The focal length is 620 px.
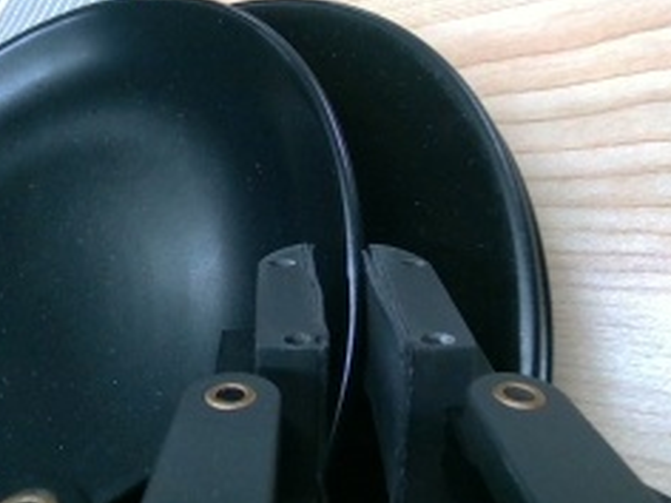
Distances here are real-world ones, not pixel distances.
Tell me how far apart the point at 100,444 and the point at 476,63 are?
0.14 m

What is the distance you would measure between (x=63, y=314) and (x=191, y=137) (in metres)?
0.07

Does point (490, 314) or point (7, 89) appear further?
point (7, 89)

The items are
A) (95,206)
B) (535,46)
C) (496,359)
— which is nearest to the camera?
(496,359)

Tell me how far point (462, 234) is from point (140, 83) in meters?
0.13

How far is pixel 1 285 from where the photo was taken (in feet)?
0.63

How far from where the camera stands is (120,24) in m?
0.19

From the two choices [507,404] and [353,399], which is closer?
[507,404]

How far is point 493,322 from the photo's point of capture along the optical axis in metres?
0.10

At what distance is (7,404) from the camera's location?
0.17 meters

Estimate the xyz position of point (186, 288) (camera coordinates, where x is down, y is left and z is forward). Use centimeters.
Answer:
(1.0, 4.0, 16.3)

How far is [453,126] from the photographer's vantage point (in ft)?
0.40

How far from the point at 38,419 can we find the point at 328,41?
131 millimetres

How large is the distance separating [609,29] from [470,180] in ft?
0.25

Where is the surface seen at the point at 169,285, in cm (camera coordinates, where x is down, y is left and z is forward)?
(0.9, 4.6, 16.6)

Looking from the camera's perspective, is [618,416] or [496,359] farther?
[618,416]

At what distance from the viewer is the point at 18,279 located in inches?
7.50

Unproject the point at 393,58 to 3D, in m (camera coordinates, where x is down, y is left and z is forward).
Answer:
(-0.045, -0.013, 0.146)

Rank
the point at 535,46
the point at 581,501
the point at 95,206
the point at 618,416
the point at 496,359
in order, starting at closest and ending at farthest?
the point at 581,501
the point at 496,359
the point at 618,416
the point at 535,46
the point at 95,206

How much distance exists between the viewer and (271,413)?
0.07 metres

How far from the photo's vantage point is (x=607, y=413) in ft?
0.40

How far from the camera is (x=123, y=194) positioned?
0.19 m
